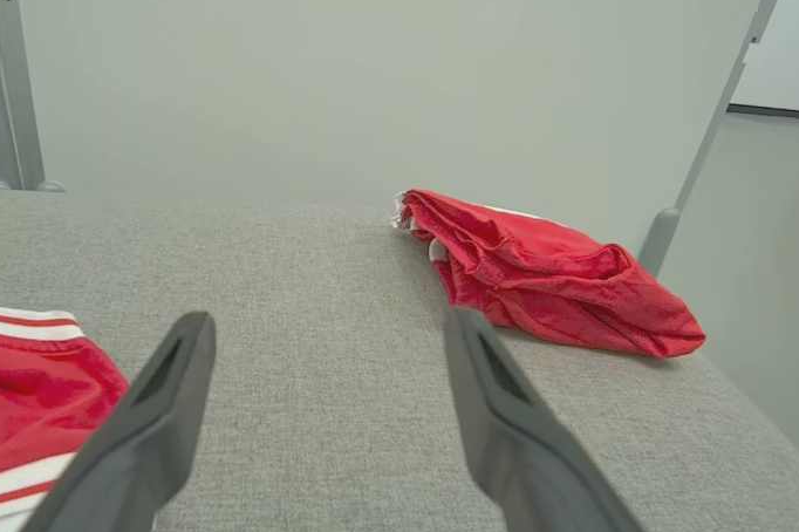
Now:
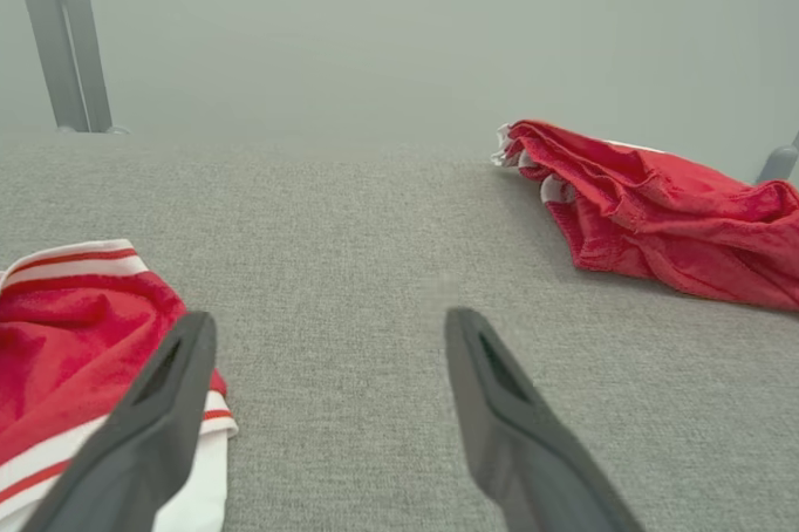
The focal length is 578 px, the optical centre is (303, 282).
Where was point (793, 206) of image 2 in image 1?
[625, 266]
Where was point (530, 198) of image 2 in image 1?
[420, 257]
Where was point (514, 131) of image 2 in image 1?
[406, 199]
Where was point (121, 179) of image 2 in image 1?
[47, 236]
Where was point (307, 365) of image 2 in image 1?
[208, 405]
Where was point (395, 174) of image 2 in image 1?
[304, 233]
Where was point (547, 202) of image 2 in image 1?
[434, 260]
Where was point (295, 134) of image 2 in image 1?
[225, 191]
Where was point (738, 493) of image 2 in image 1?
hidden
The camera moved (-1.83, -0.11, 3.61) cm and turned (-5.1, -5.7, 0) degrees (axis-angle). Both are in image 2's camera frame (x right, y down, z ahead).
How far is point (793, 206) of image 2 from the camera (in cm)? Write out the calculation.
Match in image 1: (625, 266)
Lens distortion: too large to triangulate
Estimated depth ≈ 26.4 cm
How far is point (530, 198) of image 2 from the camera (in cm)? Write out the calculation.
Match in image 1: (420, 257)
Lens distortion: small
Corrected for the turn = (420, 257) rotated by (5.1, 5.7, 0) degrees = (483, 204)
Parallax in x = 483 - 530 = -47 px
Pixels from centre = 483 - 303 = 180 px
Depth = (focal length · move right - pixels from centre · move ahead) / parallax = (578 · (-1.83) - 180 · 3.61) / (-47) = (-1057.74 - 649.8) / (-47) = -1707.54 / (-47) = 36.3 cm
